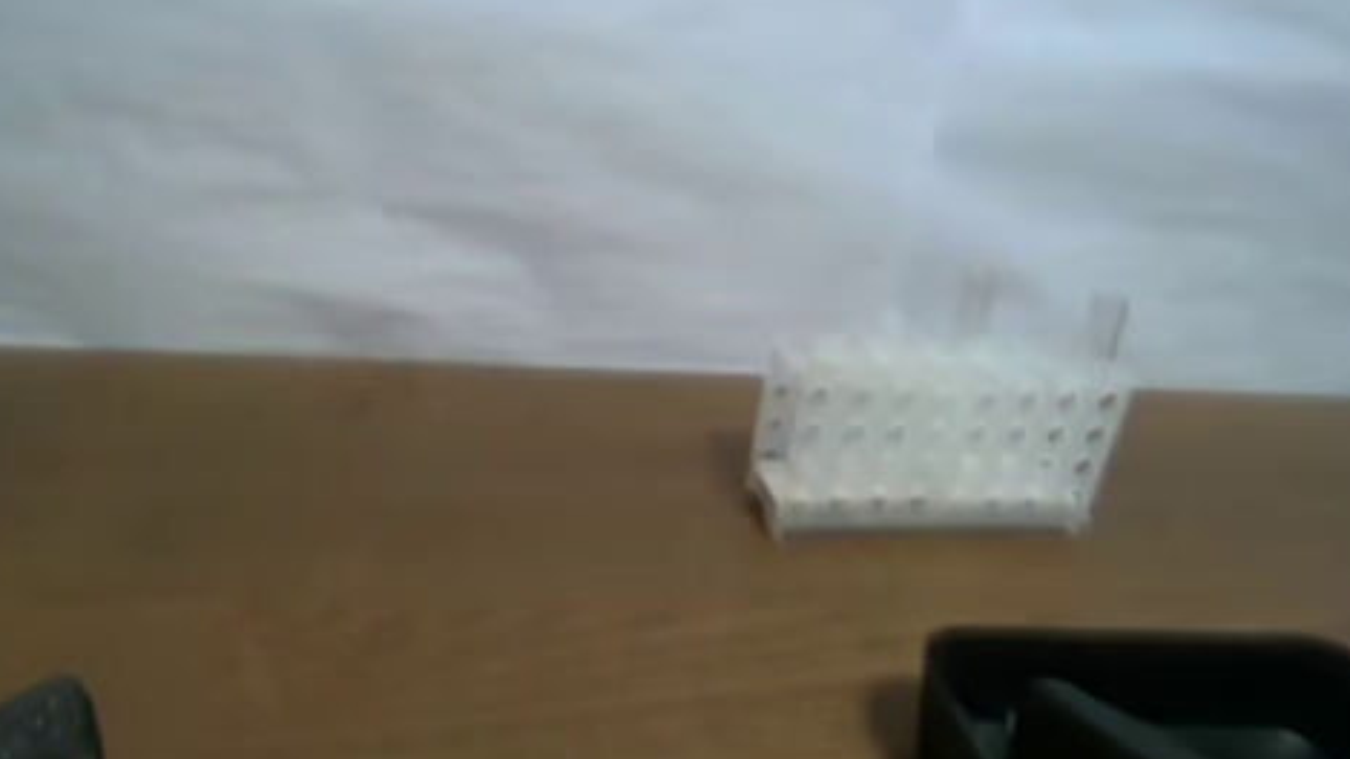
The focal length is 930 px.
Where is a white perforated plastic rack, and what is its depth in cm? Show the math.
Location: (920, 435)
Opposite edges: (755, 439), (1117, 429)
Apparent span = sqrt((1117 - 755)**2 + (439 - 429)**2) = 362 px
Actual span ~ 18.4 cm
Depth = focal length * actual span / apparent span = 930 * 18.4 / 362 = 47.3 cm
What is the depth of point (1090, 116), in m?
0.592
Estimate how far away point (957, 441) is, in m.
0.471
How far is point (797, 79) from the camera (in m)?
0.573
